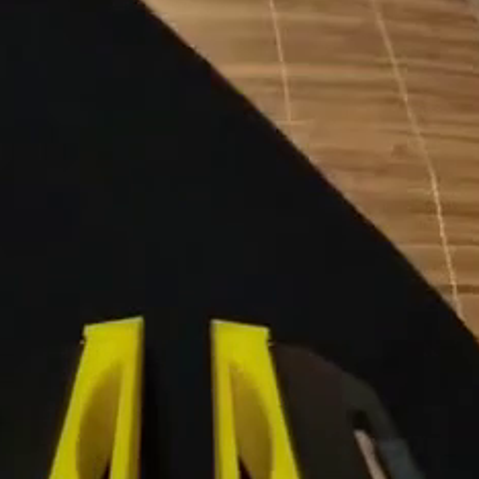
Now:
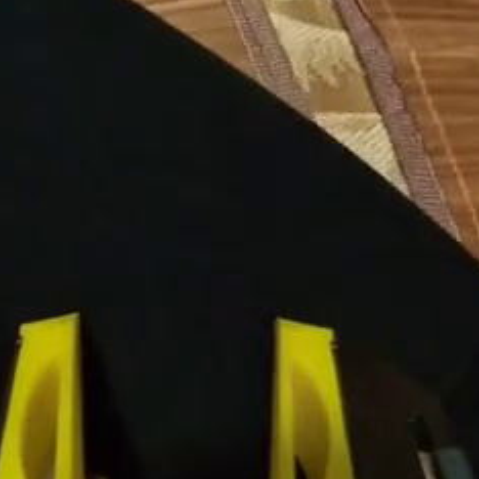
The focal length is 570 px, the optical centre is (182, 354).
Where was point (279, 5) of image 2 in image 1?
out of view
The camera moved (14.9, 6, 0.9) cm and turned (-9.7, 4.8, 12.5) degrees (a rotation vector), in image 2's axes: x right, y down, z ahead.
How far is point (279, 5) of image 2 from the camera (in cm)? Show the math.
Match in image 1: out of view, so can't triangulate
Estimated depth ≈ 24.4 cm
